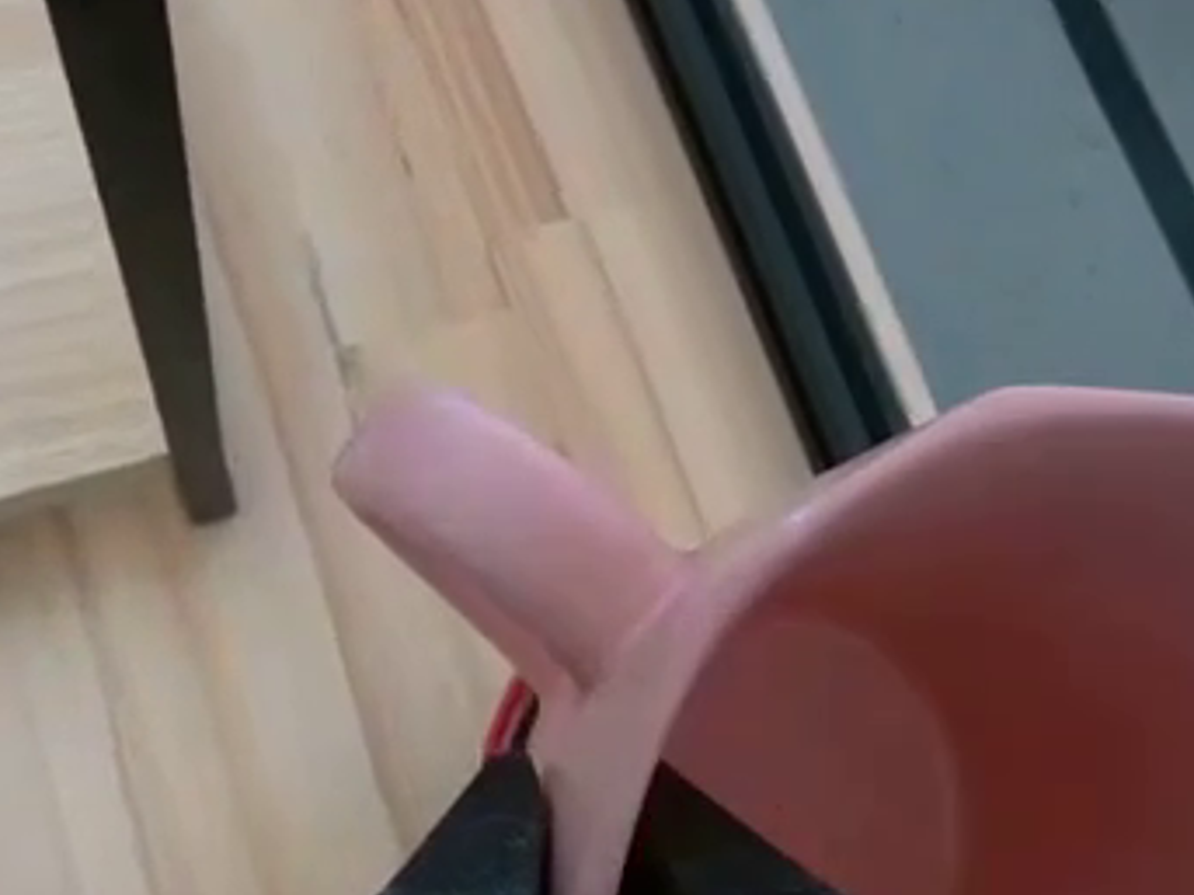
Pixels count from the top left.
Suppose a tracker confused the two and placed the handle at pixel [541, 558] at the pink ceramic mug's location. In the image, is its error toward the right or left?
right
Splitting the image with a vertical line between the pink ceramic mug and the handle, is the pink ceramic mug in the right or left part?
right
